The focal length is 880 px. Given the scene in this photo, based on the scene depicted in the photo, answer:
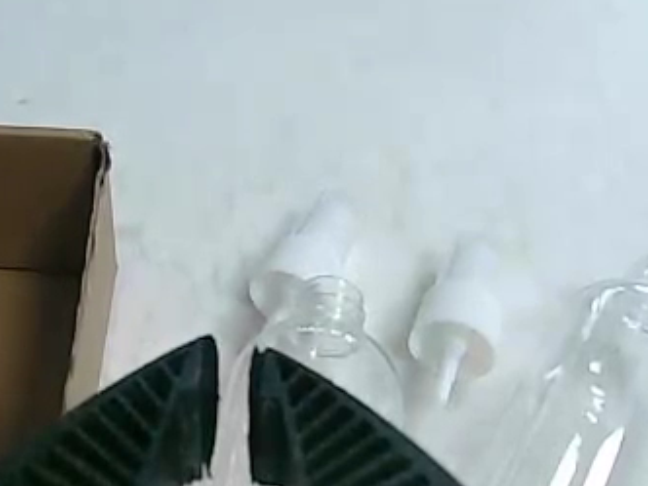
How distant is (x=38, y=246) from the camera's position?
0.268 m

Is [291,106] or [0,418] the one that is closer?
[0,418]

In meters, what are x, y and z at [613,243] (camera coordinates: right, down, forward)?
(0.102, 0.000, 0.320)

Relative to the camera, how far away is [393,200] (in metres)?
0.324

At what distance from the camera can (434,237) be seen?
0.313 m

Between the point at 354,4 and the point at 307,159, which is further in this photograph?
the point at 354,4

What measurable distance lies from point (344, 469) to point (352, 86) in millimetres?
279

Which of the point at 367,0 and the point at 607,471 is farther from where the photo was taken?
the point at 367,0

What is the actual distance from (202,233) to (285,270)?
44 millimetres

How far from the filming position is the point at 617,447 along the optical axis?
0.261 m

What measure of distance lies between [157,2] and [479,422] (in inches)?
9.74

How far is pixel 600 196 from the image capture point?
336mm

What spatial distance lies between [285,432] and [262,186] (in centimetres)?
21.1

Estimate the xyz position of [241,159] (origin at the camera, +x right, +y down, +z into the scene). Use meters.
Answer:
(-0.032, -0.032, 0.332)

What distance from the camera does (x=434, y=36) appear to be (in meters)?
0.401

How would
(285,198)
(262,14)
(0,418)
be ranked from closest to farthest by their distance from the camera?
(0,418) → (285,198) → (262,14)

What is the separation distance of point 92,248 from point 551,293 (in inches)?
6.15

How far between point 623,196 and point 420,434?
13.6 centimetres

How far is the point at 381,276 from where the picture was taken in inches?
11.72

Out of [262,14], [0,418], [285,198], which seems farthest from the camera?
[262,14]

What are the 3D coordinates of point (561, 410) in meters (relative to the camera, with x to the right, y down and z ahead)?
(0.070, 0.050, 0.268)

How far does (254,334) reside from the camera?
0.904 feet

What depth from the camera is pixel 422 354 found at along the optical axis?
271 mm
